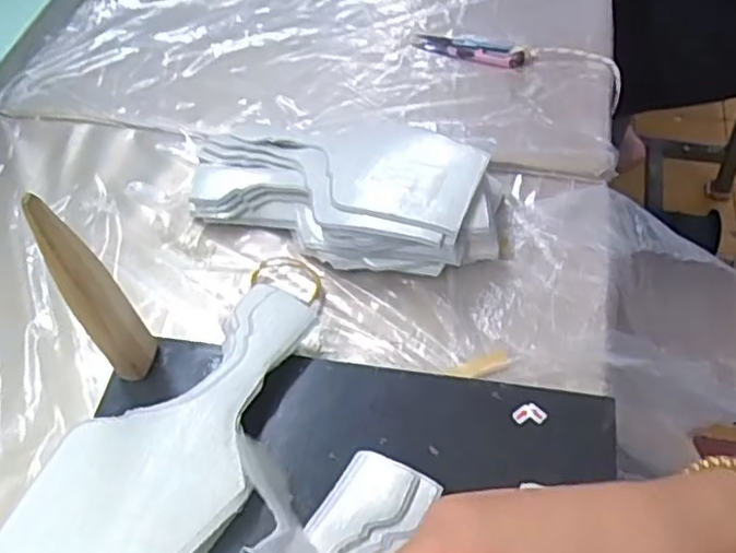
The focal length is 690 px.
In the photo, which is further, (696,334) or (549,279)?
(696,334)

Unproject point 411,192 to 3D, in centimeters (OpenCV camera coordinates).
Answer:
(2.9, -5.6, 46.1)

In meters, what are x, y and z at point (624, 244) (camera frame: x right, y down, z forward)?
(0.183, -0.023, 0.494)

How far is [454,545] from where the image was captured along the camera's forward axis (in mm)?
210

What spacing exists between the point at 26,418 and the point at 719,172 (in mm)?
1338

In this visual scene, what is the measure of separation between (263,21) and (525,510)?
567mm

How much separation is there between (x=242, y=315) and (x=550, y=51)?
1.213ft

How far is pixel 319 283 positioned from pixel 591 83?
293 mm

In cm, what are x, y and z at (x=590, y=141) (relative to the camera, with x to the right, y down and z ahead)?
(17.3, -10.5, 53.8)

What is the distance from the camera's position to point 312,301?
0.468 metres

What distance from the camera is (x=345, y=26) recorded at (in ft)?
2.163

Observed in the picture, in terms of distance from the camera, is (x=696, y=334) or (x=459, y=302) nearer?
(x=459, y=302)

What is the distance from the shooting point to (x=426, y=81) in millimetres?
596

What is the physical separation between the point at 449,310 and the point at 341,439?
0.388 ft

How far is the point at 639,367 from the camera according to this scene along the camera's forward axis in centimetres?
44.3

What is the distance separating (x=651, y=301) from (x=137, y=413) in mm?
382

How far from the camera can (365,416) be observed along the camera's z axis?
399mm

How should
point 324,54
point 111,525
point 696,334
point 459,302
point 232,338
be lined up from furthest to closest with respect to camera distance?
point 324,54
point 696,334
point 459,302
point 232,338
point 111,525

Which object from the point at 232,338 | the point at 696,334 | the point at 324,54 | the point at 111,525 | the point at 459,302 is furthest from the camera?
the point at 324,54

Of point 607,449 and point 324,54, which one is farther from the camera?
point 324,54

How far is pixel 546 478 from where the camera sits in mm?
375

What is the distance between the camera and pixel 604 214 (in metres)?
0.499

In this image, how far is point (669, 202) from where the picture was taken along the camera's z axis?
1.448m
